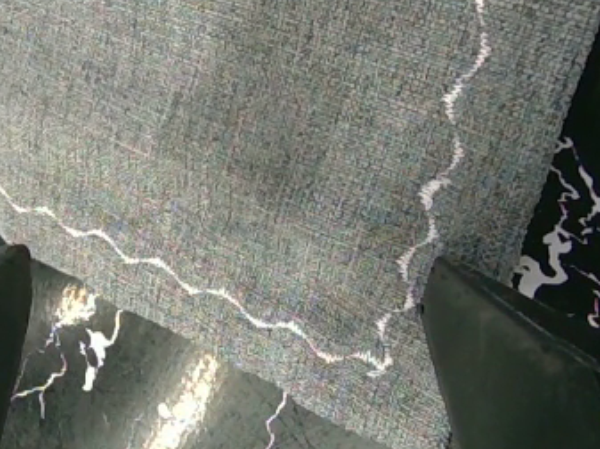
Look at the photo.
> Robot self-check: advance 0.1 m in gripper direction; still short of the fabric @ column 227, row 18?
Nope.
